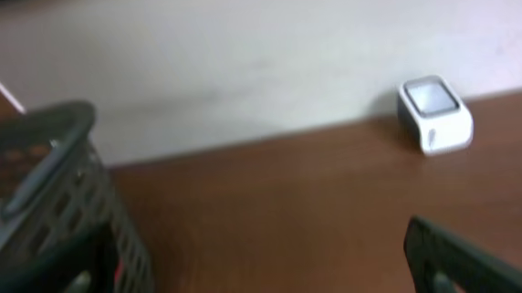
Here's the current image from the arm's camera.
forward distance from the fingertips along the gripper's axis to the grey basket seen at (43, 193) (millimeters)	115
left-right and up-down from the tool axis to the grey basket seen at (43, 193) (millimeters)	left by 173, down by 76
